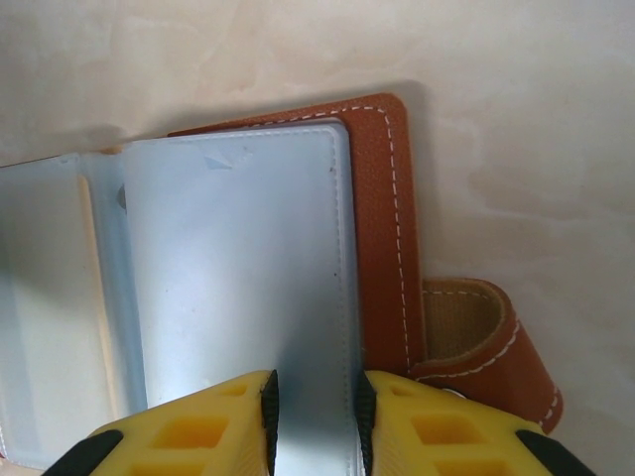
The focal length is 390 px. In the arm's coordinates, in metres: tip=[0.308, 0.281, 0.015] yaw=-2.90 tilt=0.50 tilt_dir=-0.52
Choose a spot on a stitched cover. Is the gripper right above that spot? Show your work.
Stitched cover: pixel (382, 198)
Spot straight below the gripper: (320, 389)
Offset right in the image: about 0.015 m
Offset up in the image: about 0.046 m
Image right, in the arm's axes = (cos(yaw), sin(yaw)) = (cos(-2.90), sin(-2.90)) = (-0.971, -0.239)
Image up, in the arm's axes = (-sin(yaw), cos(yaw)) = (0.239, -0.971)
Move = offset right * image right + offset up * image up = 0.015 * (-0.971, -0.239) + 0.046 * (0.239, -0.971) = (-0.004, -0.048) m
Target = tip + move = (0.308, 0.281) + (-0.004, -0.048) = (0.304, 0.233) m
Distance to move = sqrt((-0.004)^2 + (-0.048)^2) = 0.048 m
Lined up (within 0.02 m)? 0.048 >= 0.02, so no
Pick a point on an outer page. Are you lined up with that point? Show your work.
Outer page: pixel (238, 258)
Spot straight below the gripper: (320, 389)
Offset right in the image: about -0.017 m
Offset up in the image: about 0.032 m
Image right, in the arm's axes = (cos(yaw), sin(yaw)) = (cos(-2.90), sin(-2.90)) = (-0.971, -0.239)
Image up, in the arm's axes = (-sin(yaw), cos(yaw)) = (0.239, -0.971)
Move = offset right * image right + offset up * image up = -0.017 * (-0.971, -0.239) + 0.032 * (0.239, -0.971) = (0.024, -0.027) m
Target = tip + move = (0.308, 0.281) + (0.024, -0.027) = (0.332, 0.254) m
Distance to move = sqrt(0.024^2 + (-0.027)^2) = 0.036 m
Lined up (within 0.02 m)? 0.036 >= 0.02, so no
